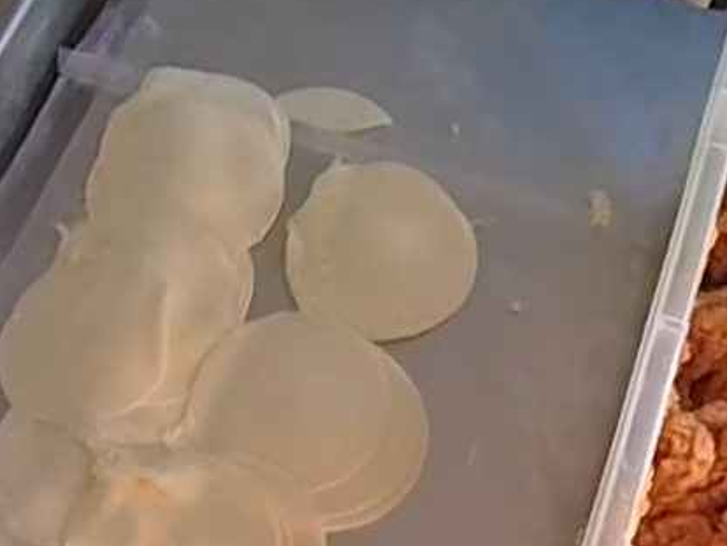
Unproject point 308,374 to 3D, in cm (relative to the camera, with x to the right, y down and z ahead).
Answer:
(-2.5, 4.7, 47.4)

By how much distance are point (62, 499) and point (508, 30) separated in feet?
1.114

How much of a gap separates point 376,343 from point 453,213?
0.270 feet

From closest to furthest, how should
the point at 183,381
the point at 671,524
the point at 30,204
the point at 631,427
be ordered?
the point at 631,427 → the point at 671,524 → the point at 183,381 → the point at 30,204

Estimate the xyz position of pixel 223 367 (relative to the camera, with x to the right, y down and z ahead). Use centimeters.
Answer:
(-6.4, 4.4, 47.5)

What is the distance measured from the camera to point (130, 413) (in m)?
0.459

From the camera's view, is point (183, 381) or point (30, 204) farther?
point (30, 204)

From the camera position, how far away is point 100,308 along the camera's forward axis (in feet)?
1.577

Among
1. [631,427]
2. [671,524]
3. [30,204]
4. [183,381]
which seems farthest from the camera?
[30,204]

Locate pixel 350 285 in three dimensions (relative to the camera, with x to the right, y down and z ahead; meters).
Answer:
(-0.006, 0.006, 0.494)

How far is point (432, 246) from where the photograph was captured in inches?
19.95

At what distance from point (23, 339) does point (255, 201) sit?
5.02 inches

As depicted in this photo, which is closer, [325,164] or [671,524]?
[671,524]

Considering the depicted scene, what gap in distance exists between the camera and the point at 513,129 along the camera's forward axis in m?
0.547

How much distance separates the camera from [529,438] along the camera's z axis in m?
0.463

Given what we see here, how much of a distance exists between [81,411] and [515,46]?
0.986 feet

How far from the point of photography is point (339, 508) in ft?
1.466

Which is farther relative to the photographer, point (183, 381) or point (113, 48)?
point (113, 48)

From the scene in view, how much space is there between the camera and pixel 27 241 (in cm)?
51.6

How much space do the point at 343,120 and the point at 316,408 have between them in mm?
160

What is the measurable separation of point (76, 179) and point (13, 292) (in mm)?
69

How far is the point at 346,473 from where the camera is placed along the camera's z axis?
45.4 centimetres

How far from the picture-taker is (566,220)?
51.7 cm
